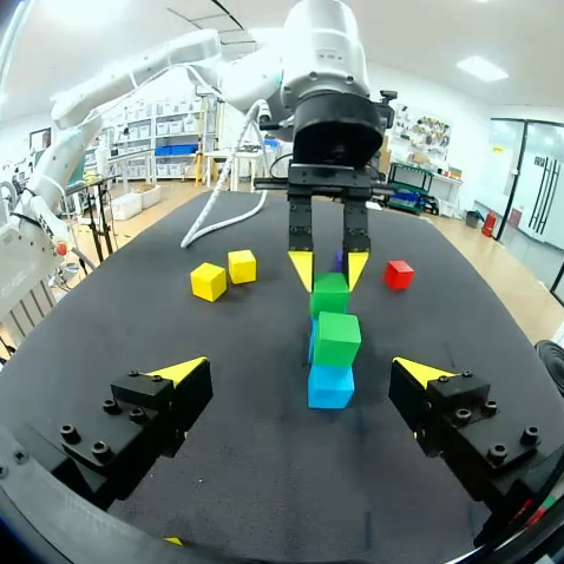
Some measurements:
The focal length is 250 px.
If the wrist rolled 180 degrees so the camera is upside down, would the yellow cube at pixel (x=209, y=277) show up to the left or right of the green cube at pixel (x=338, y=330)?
right
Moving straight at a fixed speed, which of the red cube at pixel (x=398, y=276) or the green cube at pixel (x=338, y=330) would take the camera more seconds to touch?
the red cube
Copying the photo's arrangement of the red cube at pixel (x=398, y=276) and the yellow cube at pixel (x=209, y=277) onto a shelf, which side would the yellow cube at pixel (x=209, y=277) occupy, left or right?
left
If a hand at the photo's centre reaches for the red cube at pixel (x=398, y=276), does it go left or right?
right
